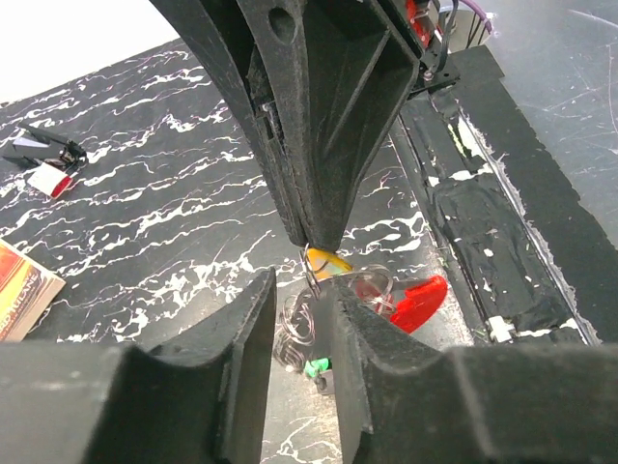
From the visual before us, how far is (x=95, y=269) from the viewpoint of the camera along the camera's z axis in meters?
0.46

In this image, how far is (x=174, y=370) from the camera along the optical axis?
0.137 feet

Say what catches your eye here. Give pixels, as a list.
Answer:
- dangling keys [417,302]
- keyring [311,259]

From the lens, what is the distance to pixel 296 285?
378 mm

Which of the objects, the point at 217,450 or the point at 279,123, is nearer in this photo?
the point at 217,450

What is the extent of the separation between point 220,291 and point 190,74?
393 mm

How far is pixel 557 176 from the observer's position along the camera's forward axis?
0.36 meters

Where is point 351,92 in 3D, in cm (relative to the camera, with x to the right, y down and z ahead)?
(1.7, -5.0, 13.2)

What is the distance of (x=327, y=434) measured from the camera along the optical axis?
1.005ft

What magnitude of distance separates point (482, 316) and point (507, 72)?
0.30 meters

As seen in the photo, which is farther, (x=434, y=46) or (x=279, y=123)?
(x=434, y=46)

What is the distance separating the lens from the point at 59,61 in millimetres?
727

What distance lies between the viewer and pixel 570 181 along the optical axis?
0.35 meters

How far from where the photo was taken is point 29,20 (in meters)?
0.66

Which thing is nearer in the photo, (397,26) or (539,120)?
(397,26)

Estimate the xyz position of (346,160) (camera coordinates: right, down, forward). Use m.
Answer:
(0.017, -0.028, 0.143)

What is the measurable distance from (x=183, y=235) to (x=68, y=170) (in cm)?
26.8

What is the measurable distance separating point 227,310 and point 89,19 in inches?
30.91
